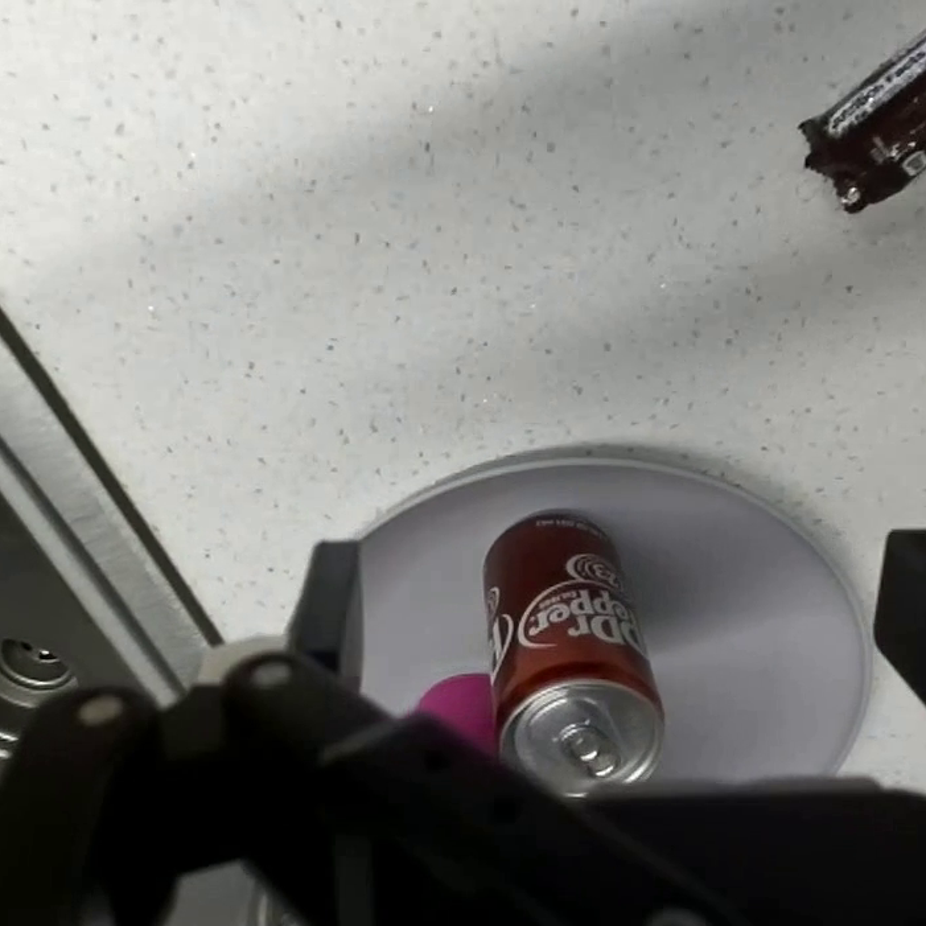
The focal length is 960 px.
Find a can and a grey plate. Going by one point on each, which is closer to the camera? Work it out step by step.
Can: at (580, 715), depth ≈ 31.3 cm
Grey plate: at (756, 632), depth ≈ 42.7 cm
Compare the depths: 31.3 < 42.7
Closer: can
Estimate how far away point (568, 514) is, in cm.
39.4
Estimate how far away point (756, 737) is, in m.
0.457
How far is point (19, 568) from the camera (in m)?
0.578
